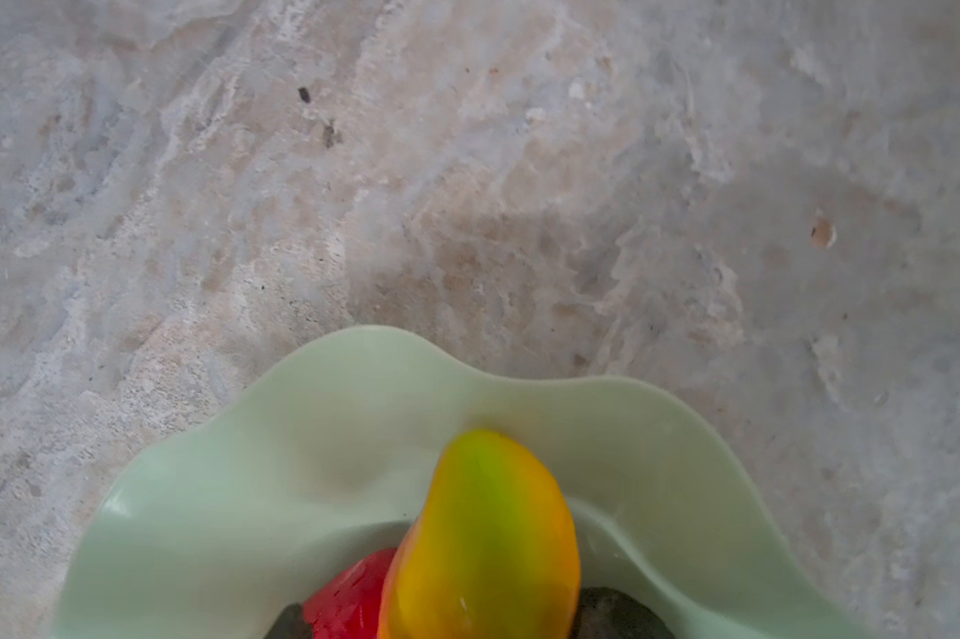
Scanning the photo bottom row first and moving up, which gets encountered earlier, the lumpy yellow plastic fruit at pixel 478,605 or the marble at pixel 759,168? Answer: The lumpy yellow plastic fruit
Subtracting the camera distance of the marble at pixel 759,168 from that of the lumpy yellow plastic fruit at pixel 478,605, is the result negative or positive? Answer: Negative
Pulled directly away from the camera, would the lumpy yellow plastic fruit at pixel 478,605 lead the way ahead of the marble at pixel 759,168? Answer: No
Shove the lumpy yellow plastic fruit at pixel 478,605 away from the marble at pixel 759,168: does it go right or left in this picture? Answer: Left
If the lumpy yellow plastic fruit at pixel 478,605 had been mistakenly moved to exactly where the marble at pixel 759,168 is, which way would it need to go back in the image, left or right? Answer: Left
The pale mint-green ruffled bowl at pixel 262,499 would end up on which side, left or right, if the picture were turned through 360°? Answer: Left
